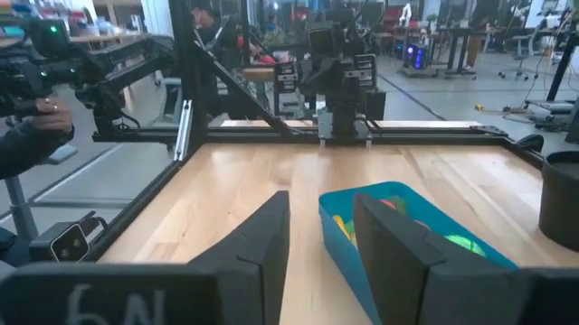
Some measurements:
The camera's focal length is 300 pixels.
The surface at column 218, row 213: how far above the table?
Roughly 0.0in
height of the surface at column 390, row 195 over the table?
Roughly 2.2in
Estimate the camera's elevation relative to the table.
Roughly 10.8in
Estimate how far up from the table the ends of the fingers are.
Roughly 8.3in
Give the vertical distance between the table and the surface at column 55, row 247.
Roughly 2.0in
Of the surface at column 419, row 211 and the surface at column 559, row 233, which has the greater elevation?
The surface at column 419, row 211
